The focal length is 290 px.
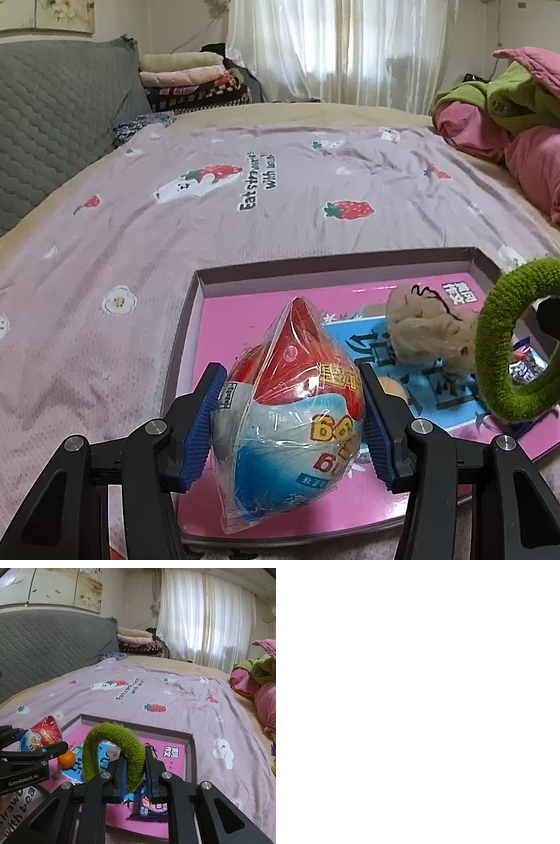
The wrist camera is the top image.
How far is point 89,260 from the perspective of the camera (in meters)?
0.325

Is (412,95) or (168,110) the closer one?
(168,110)

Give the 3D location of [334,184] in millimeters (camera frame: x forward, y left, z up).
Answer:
(472, -91, 161)

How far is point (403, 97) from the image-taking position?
2.300 metres

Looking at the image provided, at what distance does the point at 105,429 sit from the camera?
0.565 ft

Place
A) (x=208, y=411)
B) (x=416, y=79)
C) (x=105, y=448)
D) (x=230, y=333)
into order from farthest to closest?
(x=416, y=79), (x=230, y=333), (x=208, y=411), (x=105, y=448)

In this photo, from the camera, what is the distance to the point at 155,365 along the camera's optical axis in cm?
21.8

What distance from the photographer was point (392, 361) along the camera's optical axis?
20.7 cm

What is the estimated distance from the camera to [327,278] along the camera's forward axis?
283mm

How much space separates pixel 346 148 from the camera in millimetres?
614

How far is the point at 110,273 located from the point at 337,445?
0.317 meters

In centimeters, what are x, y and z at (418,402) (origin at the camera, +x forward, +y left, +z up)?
(17.6, -9.6, -8.5)

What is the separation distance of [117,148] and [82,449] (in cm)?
127.3

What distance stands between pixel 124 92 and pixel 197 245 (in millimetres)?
1338

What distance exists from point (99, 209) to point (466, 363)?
553 mm

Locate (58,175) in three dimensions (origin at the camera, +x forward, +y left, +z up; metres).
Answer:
(0.675, 0.685, 0.332)

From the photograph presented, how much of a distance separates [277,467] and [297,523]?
0.333ft

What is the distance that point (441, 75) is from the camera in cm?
210.4

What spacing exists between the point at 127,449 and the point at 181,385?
139 millimetres

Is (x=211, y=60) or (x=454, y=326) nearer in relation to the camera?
(x=454, y=326)

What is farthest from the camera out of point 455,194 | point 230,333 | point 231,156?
point 231,156

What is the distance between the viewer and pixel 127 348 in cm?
22.8
